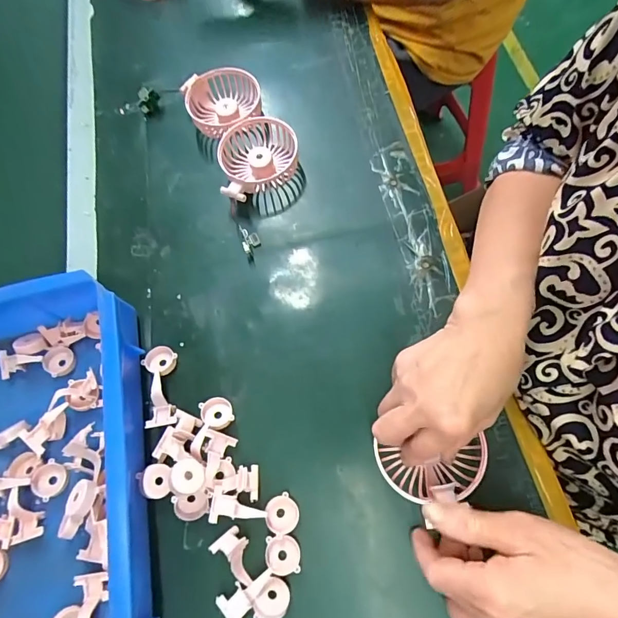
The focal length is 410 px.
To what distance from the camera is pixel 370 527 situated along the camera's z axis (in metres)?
0.349

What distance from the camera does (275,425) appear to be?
385 millimetres

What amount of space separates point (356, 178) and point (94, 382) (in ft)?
1.144

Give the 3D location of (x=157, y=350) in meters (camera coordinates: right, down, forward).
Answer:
(-0.153, 0.042, 0.411)

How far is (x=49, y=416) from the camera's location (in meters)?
0.372

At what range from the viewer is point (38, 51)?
773mm

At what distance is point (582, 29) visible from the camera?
59.97 inches

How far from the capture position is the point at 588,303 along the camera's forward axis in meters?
0.286

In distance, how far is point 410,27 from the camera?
2.133 feet

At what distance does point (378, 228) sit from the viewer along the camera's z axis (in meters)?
0.448

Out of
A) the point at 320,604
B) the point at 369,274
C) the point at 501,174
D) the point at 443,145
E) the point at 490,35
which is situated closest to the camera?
the point at 320,604

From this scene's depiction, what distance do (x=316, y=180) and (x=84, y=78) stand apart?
1.214 ft

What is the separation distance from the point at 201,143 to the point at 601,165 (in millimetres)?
421

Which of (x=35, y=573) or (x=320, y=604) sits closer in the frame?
(x=320, y=604)

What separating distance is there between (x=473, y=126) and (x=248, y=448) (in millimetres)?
972

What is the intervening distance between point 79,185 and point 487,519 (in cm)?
55.6

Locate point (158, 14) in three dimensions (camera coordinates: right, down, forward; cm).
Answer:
(-22.3, -43.5, 60.4)

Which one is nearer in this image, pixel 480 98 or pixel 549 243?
pixel 549 243

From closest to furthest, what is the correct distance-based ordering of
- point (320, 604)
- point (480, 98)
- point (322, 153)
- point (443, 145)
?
point (320, 604), point (322, 153), point (480, 98), point (443, 145)

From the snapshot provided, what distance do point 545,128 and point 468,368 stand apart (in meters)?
0.207

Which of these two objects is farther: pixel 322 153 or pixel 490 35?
pixel 490 35

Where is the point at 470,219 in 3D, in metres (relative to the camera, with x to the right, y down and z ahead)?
(0.437, -0.241, 1.105)

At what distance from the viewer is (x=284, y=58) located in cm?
63.2
